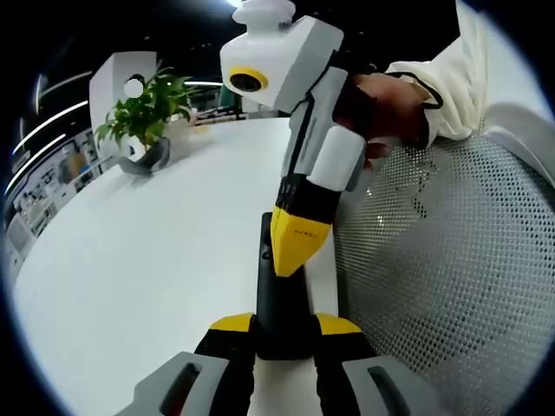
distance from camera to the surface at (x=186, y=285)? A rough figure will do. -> 144 millimetres
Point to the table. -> (x=130, y=260)
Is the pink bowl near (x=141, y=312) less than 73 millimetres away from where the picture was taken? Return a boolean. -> Not in view
